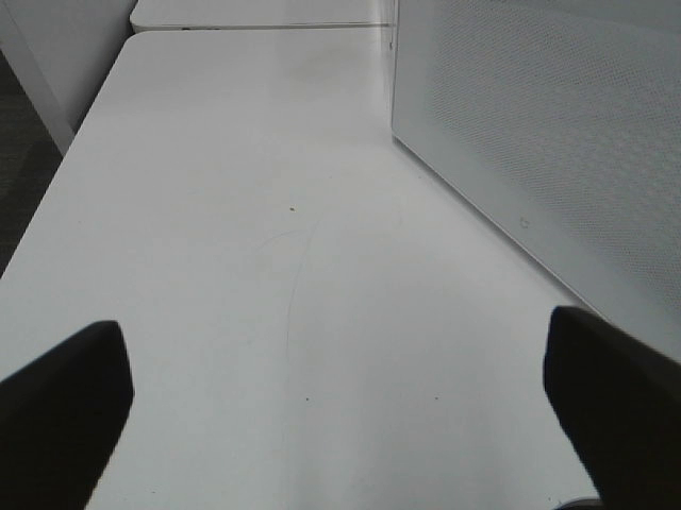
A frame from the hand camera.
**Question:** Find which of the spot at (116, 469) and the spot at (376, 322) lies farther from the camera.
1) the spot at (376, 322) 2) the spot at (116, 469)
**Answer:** 1) the spot at (376, 322)

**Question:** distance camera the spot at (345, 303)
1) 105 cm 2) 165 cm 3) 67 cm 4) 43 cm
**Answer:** 4) 43 cm

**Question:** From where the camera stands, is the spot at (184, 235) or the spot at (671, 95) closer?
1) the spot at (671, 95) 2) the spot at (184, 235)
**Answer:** 1) the spot at (671, 95)

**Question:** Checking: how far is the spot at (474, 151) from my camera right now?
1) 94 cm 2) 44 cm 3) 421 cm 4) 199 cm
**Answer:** 2) 44 cm

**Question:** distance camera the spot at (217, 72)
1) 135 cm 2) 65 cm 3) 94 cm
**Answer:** 2) 65 cm

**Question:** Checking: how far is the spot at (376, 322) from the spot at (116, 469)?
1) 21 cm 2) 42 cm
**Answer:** 1) 21 cm

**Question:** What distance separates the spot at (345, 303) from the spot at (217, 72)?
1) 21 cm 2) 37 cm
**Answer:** 2) 37 cm

